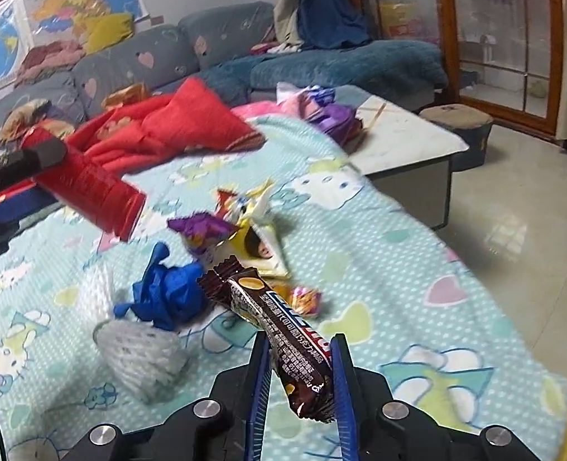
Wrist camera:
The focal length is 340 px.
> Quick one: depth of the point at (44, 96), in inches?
72.1 inches
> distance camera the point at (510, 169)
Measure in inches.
52.6 inches
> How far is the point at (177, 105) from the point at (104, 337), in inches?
16.7 inches
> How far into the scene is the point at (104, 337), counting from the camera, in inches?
8.3 inches
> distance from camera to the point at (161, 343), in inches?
7.8 inches
